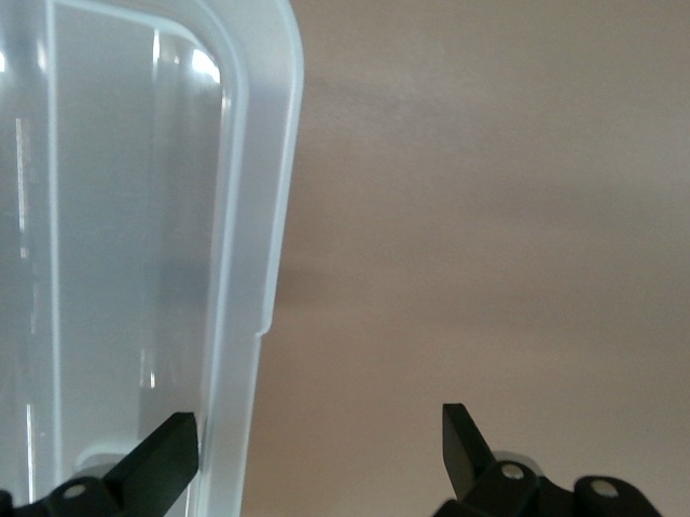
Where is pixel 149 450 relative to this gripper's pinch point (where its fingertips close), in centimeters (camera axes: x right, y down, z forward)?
(-4.6, -0.5, -4.6)

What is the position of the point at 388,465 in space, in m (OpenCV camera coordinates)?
(0.038, 0.190, 0.382)

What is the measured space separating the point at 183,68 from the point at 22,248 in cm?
14.1

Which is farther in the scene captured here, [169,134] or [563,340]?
[563,340]

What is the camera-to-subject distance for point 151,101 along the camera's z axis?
0.229 m

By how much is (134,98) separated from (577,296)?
363mm

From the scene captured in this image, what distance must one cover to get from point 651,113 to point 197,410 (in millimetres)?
395

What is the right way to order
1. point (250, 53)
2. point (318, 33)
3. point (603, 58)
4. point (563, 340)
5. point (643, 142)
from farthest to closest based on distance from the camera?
point (563, 340) → point (643, 142) → point (603, 58) → point (318, 33) → point (250, 53)

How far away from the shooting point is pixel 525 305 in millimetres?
353

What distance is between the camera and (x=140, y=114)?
9.09 inches

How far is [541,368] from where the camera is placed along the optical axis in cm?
37.7

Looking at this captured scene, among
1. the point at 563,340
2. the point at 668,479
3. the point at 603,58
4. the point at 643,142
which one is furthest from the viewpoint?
the point at 668,479

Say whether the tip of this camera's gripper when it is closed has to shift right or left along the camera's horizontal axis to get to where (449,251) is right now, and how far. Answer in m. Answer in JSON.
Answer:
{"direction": "right", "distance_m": 0.090}

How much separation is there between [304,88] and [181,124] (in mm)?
84

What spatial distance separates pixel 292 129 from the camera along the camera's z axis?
0.174 m

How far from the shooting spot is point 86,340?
0.259 metres

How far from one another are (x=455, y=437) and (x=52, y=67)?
264mm

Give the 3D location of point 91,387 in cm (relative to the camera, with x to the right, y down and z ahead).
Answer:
(-16.5, 8.2, 26.6)

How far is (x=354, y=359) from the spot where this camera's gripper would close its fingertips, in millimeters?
180

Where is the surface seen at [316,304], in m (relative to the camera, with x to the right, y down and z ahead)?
(-0.024, 0.034, 0.321)

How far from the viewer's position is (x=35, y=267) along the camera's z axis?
0.245 m

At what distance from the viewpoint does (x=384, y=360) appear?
1.138ft

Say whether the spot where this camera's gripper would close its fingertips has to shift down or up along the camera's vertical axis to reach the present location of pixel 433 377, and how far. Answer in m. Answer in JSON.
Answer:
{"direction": "down", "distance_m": 0.042}

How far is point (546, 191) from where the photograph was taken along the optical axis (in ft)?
1.062

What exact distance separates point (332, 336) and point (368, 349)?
0.107 feet

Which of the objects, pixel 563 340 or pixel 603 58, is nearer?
pixel 603 58

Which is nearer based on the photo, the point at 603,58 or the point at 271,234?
the point at 271,234
